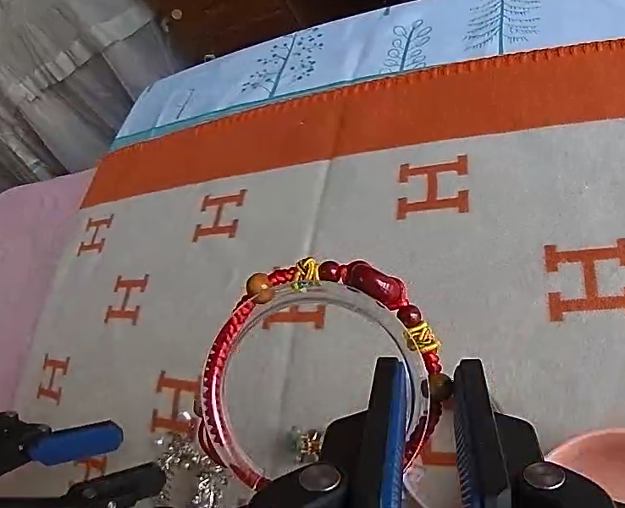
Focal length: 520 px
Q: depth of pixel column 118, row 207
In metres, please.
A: Roughly 0.506 m.
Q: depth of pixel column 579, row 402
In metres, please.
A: Roughly 0.210 m.
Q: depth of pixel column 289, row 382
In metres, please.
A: Roughly 0.299 m.
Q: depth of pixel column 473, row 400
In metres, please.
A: Roughly 0.099 m.
